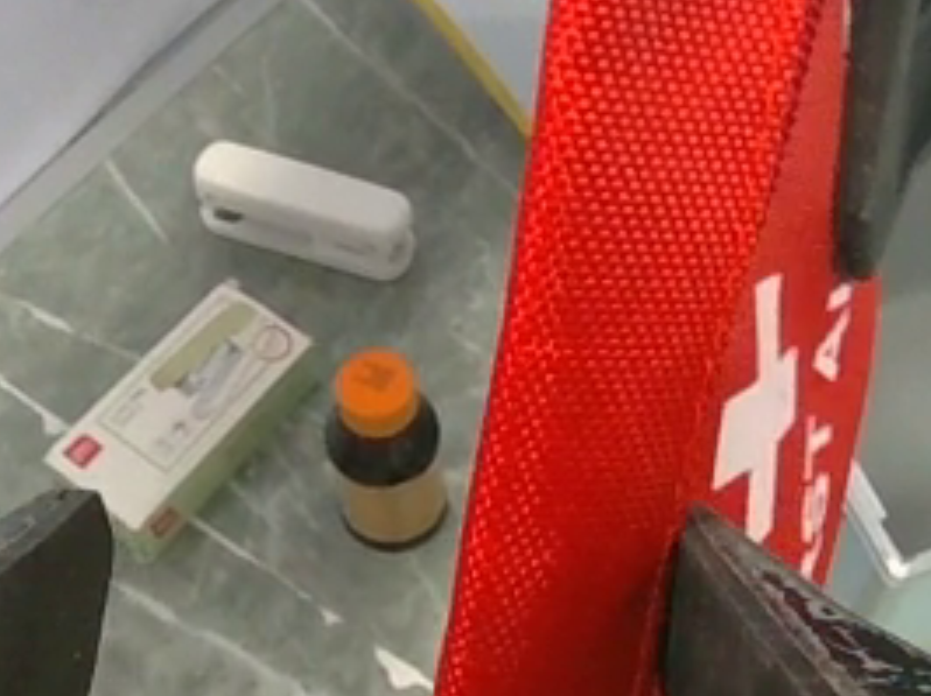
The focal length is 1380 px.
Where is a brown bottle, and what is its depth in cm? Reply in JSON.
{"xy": [383, 431], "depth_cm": 50.1}
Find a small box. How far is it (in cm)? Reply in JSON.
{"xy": [166, 438], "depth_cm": 56.2}
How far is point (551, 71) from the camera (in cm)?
11.8
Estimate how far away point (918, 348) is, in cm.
60.7
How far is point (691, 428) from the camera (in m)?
0.136
